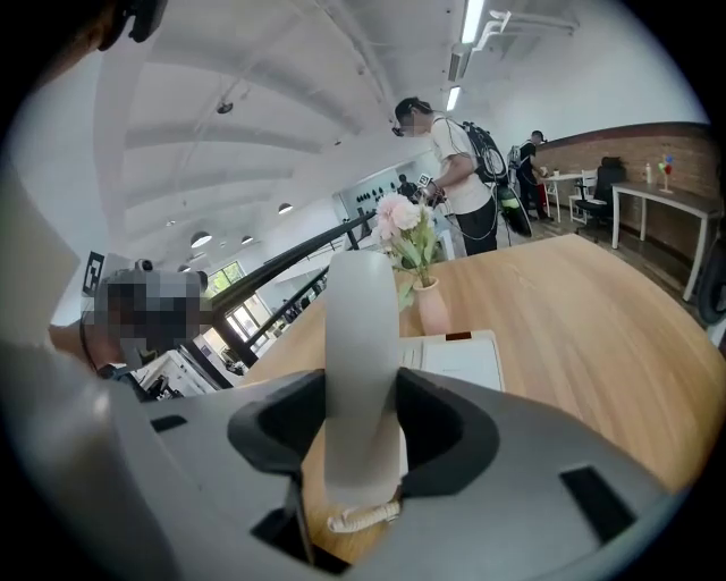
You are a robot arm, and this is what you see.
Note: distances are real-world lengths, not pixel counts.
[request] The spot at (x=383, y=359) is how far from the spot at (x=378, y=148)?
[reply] ~21 feet
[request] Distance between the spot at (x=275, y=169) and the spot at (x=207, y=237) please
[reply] ~11 feet
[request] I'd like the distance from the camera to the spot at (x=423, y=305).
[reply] ~1 foot
